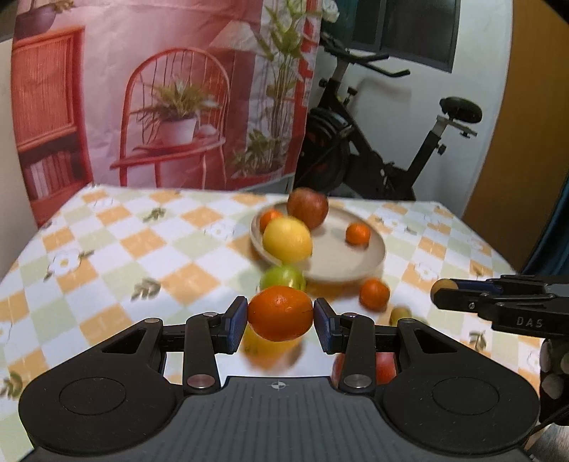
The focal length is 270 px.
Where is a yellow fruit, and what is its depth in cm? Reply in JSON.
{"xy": [287, 239], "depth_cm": 31.1}
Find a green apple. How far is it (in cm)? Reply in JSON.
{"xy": [285, 275], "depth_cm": 26.3}
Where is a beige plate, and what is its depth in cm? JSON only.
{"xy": [334, 262], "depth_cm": 35.4}
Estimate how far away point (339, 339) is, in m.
0.106
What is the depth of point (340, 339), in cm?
10.6
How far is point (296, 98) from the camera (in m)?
1.127
